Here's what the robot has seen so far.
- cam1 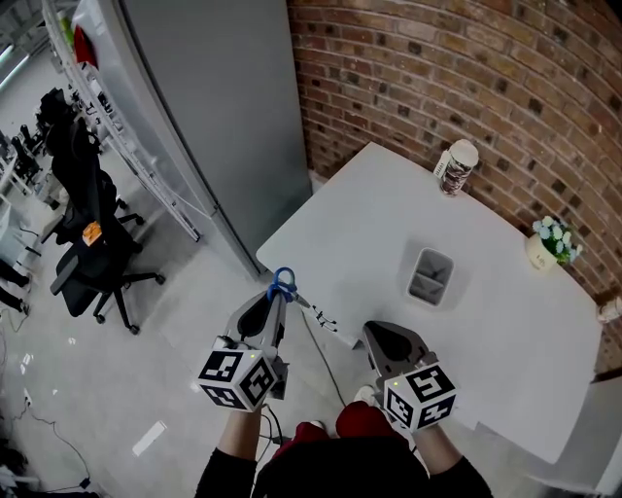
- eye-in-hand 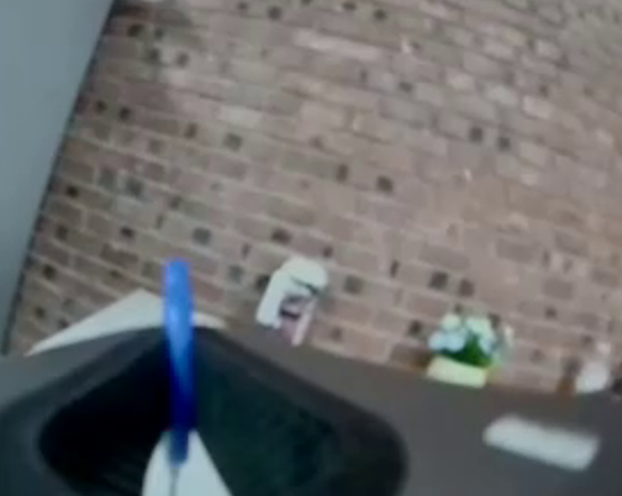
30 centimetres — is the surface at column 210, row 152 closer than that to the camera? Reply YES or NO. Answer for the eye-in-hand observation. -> NO.
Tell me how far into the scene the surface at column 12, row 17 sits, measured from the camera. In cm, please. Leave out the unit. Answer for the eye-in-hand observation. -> 32.8
